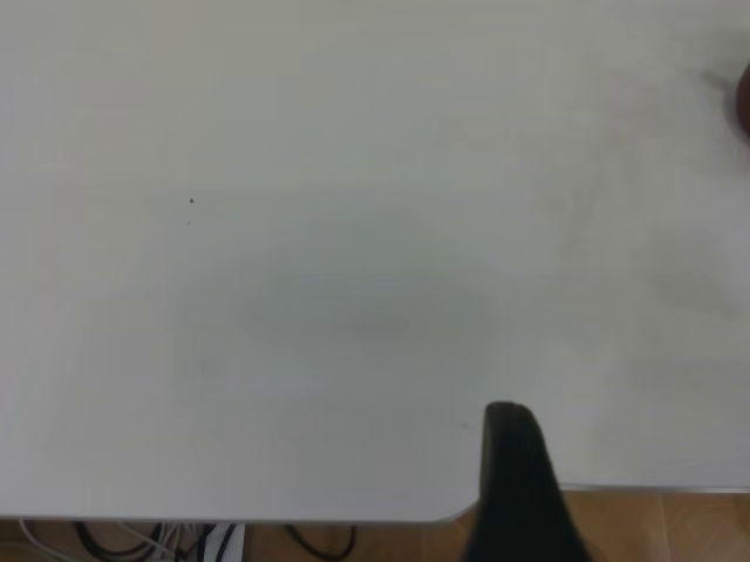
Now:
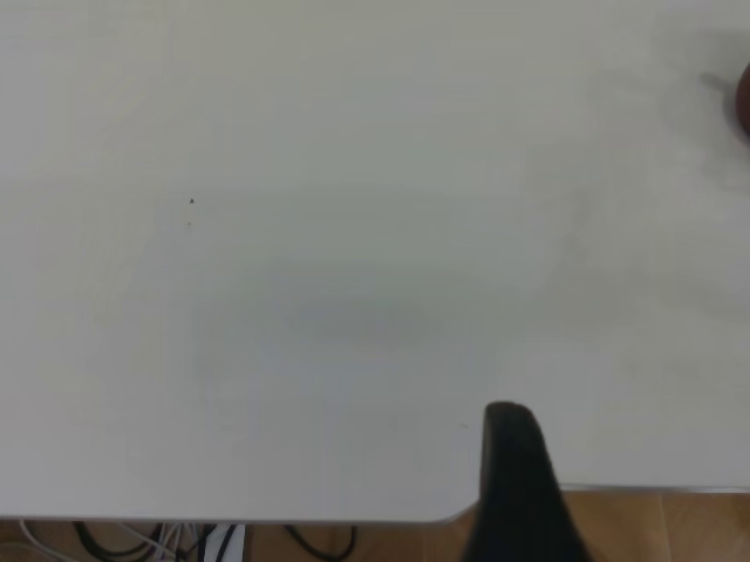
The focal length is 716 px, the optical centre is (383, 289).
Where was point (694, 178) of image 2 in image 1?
[694, 177]
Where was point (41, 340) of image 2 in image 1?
[40, 339]
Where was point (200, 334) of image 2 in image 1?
[200, 333]
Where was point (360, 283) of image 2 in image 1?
[359, 283]
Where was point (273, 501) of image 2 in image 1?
[272, 501]
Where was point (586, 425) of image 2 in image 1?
[586, 425]
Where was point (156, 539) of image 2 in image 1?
[156, 538]
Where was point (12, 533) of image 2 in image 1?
[12, 533]
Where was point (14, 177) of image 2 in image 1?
[13, 176]
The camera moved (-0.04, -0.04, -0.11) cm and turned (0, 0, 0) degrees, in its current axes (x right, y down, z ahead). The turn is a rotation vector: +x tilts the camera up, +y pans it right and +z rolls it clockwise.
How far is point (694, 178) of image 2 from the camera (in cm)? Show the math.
Same point in image 1: (694, 177)
Lens distortion: small
Corrected for the turn = (694, 177) rotated by (0, 0, 0) degrees = (694, 177)
Disparity in y = 177 - 178 = -1 px, too small to triangulate
Depth ≈ 56.2 cm
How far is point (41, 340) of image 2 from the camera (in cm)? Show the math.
Same point in image 1: (40, 339)
Lens distortion: small
Corrected for the turn = (40, 339) rotated by (0, 0, 0) degrees = (40, 339)
Disparity in x = 40 - 41 = -1 px, too small to triangulate
Depth ≈ 50.4 cm
